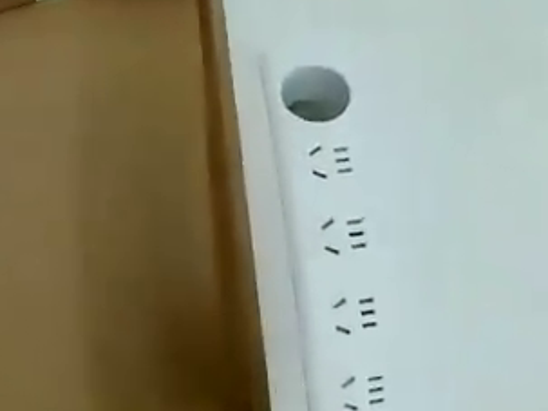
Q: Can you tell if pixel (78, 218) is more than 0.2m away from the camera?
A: nope
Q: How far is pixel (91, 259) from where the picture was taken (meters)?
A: 0.141m
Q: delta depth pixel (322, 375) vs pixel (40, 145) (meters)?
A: 0.036m
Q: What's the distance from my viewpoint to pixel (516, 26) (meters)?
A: 0.253m
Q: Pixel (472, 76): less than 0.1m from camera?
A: nope
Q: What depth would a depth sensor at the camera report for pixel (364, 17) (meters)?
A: 0.249m
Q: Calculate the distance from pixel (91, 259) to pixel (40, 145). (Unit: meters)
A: 0.064m
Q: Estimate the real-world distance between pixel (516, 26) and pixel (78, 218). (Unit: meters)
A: 0.351m
